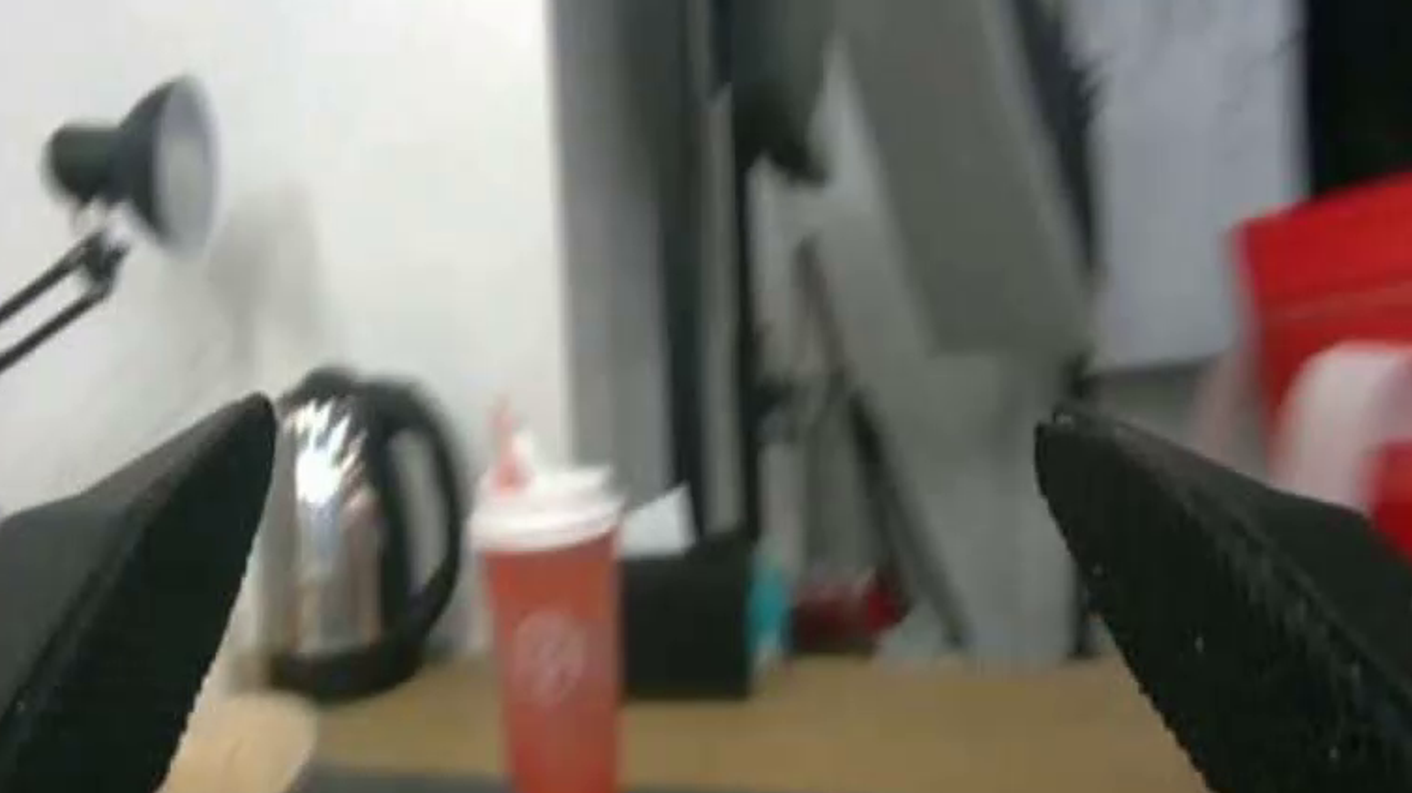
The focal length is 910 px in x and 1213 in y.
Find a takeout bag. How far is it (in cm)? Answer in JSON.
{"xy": [1364, 317], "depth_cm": 28.4}
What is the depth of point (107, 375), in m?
1.09
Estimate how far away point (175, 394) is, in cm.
106.3
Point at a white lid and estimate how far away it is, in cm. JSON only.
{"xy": [554, 508], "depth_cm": 47.8}
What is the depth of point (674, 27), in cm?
100.1
